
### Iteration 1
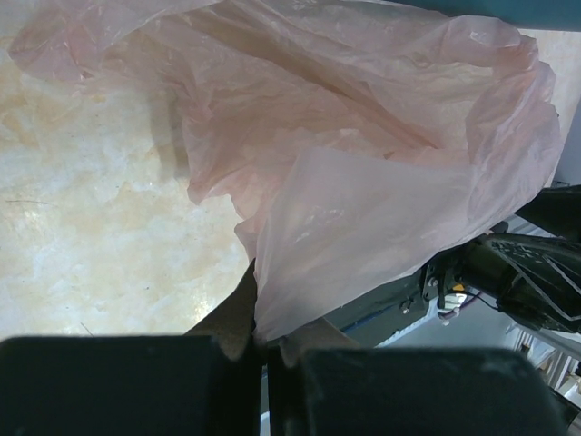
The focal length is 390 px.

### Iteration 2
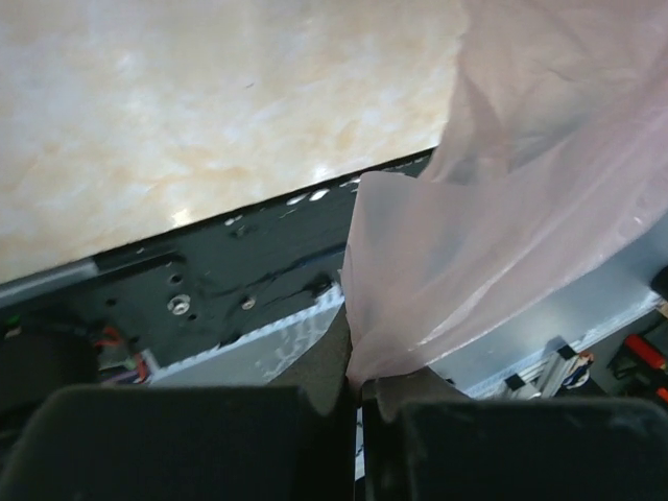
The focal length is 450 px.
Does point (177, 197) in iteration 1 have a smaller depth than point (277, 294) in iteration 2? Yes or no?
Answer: Yes.
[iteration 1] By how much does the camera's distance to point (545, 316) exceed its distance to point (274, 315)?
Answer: 370 mm.
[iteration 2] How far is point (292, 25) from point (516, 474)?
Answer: 250 mm.
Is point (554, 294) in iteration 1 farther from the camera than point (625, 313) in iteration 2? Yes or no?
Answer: No.
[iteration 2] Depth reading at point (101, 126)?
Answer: 229 mm.
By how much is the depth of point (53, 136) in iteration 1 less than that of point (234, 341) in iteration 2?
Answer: 152 mm.
